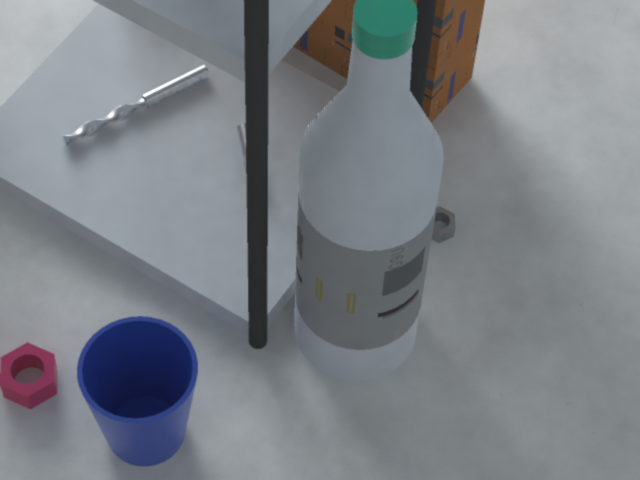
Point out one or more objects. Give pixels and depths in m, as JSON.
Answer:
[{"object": "nut", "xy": [25, 361], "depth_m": 1.006}]

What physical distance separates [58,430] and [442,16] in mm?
342

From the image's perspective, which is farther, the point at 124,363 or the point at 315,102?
the point at 315,102

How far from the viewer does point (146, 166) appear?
42.31 inches

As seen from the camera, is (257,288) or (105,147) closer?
(257,288)

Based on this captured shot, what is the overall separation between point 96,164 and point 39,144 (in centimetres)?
4.1

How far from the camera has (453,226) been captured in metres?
1.065

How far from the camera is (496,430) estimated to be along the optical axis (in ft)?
3.281

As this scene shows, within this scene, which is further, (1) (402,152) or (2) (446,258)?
(2) (446,258)

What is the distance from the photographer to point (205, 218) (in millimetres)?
1055

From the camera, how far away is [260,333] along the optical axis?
100.9cm

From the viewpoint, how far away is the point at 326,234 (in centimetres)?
88.9

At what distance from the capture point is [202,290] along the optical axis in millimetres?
1026

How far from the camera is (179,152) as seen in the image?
108.1 cm

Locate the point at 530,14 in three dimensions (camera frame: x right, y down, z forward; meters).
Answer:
(0.149, -0.159, 1.175)

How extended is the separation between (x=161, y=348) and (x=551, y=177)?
0.300 metres

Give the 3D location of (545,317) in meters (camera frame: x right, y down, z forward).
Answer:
(0.141, 0.049, 1.043)

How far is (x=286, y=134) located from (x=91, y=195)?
0.439 feet
